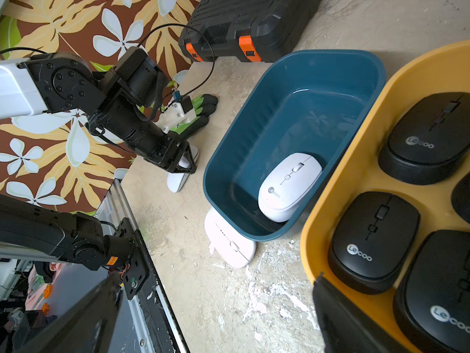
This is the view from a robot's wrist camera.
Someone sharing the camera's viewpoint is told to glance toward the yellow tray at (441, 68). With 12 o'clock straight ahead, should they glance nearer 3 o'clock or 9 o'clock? 3 o'clock.
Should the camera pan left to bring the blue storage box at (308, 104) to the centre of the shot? No.
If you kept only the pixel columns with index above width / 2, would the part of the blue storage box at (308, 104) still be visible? Yes.
